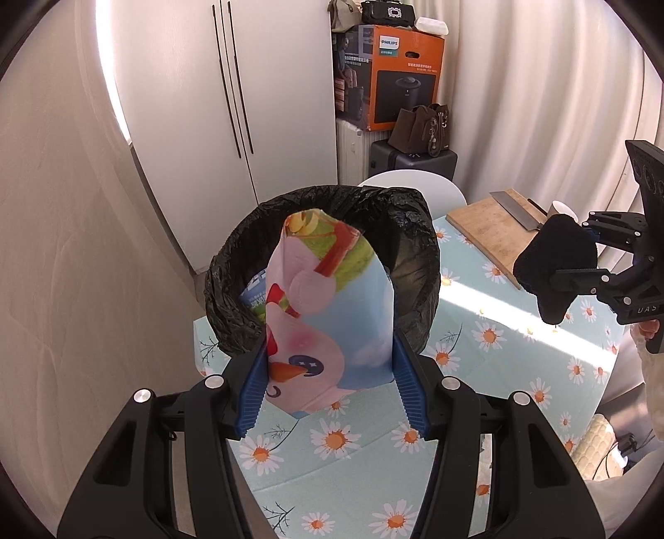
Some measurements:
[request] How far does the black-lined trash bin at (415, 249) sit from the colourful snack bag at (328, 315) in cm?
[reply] Roughly 23.8 cm
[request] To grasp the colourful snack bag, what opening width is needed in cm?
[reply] Roughly 5.0 cm
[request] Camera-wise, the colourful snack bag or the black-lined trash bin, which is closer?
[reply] The colourful snack bag
